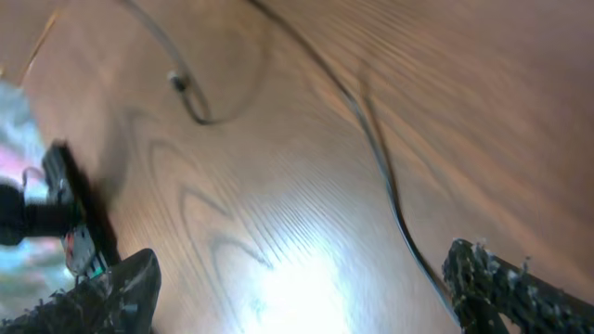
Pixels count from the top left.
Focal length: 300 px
Question: Quick one: depth of the spot at (345, 266)?
Answer: 302mm

Question: From this vantage point, how far off is the spot at (535, 304)?
Answer: 61mm

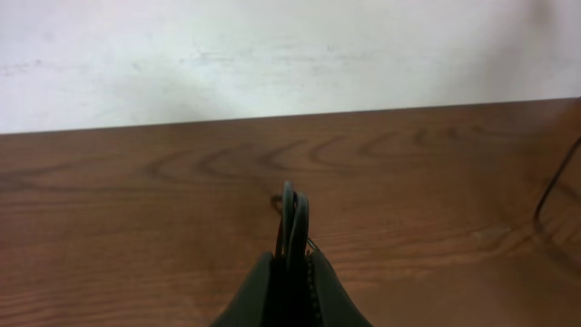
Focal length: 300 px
Question: Quick one: depth of the spot at (435, 86)?
Answer: 641mm

Question: From this vantage point, how far off is the spot at (63, 88)?
Answer: 455mm

